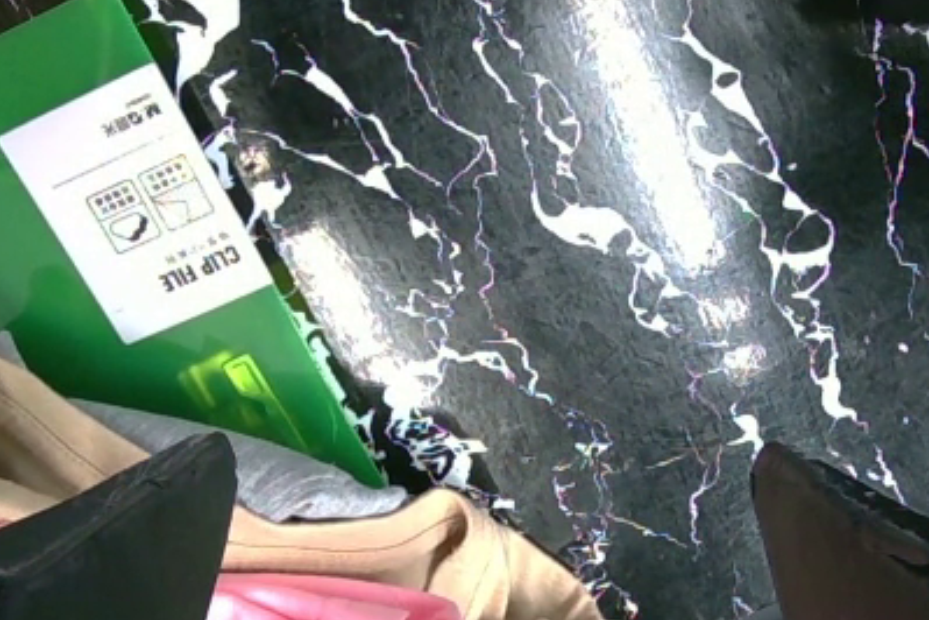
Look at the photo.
In this image, is the white label seen at (x=136, y=206) less than 70 millimeters from the tips of the fingers?
a. No
b. Yes
a.
